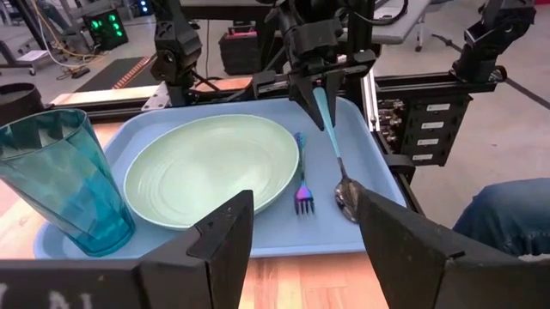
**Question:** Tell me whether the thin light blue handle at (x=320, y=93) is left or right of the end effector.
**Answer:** Right, judging by the image.

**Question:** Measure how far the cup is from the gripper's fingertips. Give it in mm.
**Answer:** It measures 250 mm.

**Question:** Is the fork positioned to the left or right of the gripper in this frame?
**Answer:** right

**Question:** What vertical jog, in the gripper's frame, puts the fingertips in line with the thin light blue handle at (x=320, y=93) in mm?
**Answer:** About 4 mm up.

